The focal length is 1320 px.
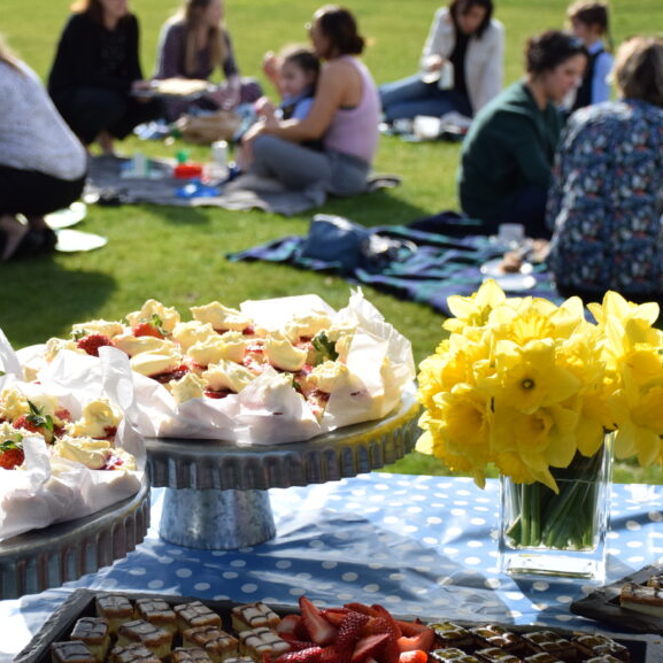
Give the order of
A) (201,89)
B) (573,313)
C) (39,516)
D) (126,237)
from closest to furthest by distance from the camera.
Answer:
(39,516) → (573,313) → (126,237) → (201,89)

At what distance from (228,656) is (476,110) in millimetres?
8299

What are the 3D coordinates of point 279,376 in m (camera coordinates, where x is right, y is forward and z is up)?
(-0.10, 2.45, -0.08)

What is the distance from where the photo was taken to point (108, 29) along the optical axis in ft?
28.1

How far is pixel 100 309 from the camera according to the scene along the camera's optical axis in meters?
5.77

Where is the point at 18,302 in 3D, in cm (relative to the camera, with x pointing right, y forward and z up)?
(-140, 584, 13)

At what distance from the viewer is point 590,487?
240cm

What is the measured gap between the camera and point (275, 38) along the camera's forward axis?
16789 mm

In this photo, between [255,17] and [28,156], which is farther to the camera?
[255,17]

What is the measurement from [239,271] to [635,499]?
3623mm

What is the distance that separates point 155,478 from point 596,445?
0.79 metres

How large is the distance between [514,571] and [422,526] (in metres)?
0.33

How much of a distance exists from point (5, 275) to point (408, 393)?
13.1 feet

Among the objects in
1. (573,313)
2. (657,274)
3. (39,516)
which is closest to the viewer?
(39,516)

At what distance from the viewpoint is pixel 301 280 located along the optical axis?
6161 millimetres

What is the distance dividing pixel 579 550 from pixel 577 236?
10.4ft

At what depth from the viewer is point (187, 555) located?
267 cm

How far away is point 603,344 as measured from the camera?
224 cm

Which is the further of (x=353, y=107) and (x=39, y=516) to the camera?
(x=353, y=107)

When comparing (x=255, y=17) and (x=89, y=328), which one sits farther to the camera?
(x=255, y=17)

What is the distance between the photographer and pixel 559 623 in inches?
92.1

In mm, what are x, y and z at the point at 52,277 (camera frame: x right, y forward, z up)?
(-1337, 6271, 259)

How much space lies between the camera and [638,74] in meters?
5.25
